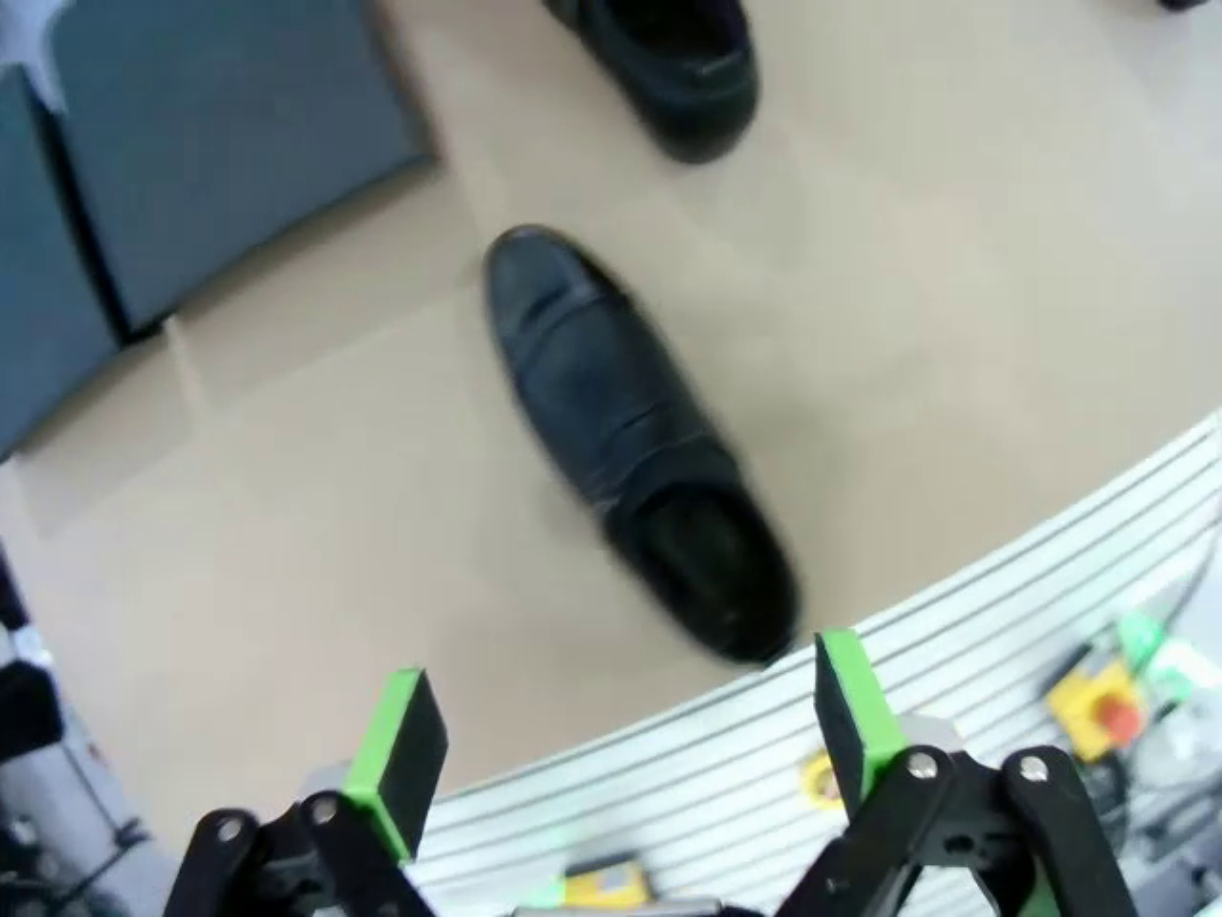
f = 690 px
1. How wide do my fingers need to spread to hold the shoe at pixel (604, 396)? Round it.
8 cm
